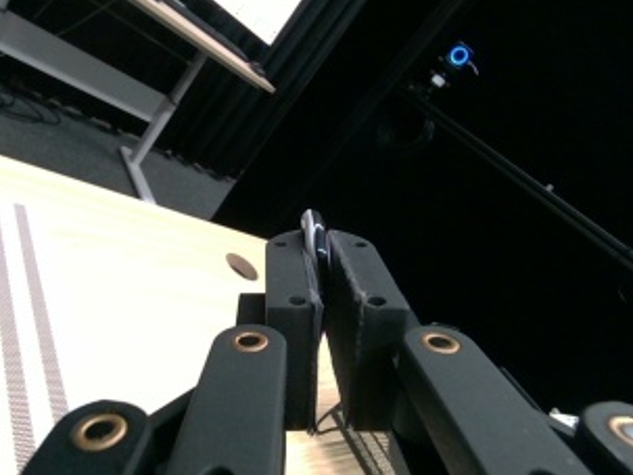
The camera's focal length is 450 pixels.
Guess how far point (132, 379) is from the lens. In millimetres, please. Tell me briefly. It's 311 millimeters away.
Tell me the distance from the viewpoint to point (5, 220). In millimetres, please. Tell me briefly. Maybe 339 millimeters.
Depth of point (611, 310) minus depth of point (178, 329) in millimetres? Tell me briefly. By about 823 millimeters.
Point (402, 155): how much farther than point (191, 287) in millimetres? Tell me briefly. By about 1229 millimeters.
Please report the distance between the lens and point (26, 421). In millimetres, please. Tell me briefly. It's about 236 millimeters away.
